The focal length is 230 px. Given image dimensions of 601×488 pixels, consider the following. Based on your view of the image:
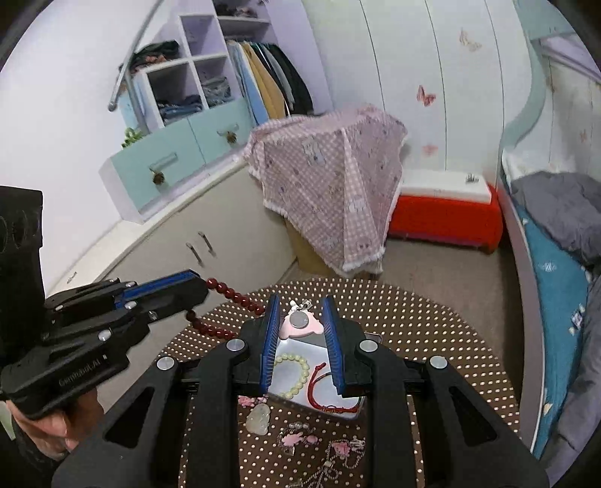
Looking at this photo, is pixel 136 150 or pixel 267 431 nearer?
pixel 267 431

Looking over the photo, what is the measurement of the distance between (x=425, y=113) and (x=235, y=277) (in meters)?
1.407

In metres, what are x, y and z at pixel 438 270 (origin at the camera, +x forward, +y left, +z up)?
(1.131, -0.779, -0.146)

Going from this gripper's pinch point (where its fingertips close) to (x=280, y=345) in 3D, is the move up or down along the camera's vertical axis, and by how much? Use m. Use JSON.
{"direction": "down", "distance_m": 0.100}

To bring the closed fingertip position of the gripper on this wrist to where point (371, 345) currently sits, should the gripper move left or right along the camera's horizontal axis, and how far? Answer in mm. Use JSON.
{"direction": "right", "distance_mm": 26}

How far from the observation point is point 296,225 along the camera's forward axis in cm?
115.4

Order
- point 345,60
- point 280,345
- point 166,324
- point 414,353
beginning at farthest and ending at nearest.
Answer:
point 345,60
point 166,324
point 280,345
point 414,353

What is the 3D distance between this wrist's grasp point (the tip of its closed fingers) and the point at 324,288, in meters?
0.244

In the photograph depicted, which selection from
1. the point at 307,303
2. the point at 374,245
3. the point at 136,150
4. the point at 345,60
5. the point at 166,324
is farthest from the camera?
the point at 345,60

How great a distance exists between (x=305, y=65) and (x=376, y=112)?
1.917ft

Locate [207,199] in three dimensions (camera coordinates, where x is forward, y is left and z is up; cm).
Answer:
(84.9, 35.8, 17.6)

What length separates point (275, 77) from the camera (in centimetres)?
103.5

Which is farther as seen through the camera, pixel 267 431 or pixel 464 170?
pixel 464 170

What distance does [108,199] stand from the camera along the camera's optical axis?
2.806 feet

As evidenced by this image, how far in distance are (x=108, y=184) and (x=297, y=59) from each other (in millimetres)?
1294

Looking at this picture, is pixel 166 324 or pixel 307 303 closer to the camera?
pixel 307 303

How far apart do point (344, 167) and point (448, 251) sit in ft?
2.928

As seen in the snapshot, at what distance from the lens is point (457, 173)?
1158mm

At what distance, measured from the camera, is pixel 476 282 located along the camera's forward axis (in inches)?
38.64

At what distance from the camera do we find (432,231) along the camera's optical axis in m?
1.198

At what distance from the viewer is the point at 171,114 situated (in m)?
0.725

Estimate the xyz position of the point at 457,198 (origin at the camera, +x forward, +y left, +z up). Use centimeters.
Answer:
(103.1, -85.8, 25.4)

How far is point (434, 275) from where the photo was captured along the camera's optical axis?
3.666 ft

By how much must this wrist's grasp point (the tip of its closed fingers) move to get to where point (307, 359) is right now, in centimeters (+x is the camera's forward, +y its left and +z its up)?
(14.2, -1.0, -11.0)

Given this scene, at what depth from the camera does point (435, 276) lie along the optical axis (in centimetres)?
111.1

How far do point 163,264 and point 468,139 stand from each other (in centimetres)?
168.8

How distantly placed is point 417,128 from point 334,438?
4.986 feet
